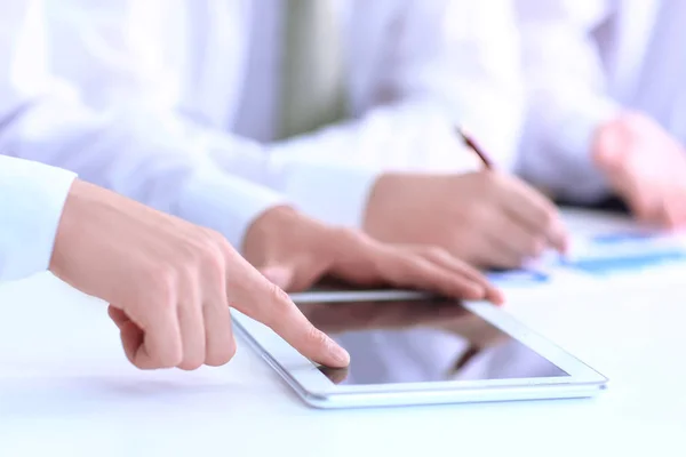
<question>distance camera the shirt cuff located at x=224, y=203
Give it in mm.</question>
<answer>1202 millimeters</answer>
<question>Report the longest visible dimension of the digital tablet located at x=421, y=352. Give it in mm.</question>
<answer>221 millimeters</answer>
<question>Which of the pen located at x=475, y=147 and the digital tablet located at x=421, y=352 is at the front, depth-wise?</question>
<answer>The digital tablet</answer>
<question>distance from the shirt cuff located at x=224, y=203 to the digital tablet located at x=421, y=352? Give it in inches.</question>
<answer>12.6 inches</answer>
